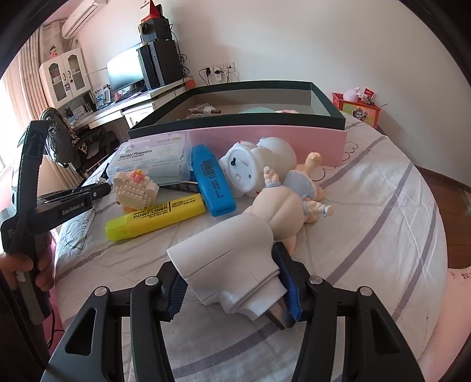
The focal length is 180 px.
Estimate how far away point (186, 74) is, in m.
1.20
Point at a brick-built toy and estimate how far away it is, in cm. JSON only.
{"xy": [134, 190], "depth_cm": 14.1}
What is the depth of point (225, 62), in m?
1.08
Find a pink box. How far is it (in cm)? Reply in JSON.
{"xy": [327, 142], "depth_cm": 16.5}
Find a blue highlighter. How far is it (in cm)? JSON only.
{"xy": [218, 198], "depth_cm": 14.2}
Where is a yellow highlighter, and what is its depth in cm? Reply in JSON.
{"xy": [133, 224], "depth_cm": 14.4}
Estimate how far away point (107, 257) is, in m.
0.14
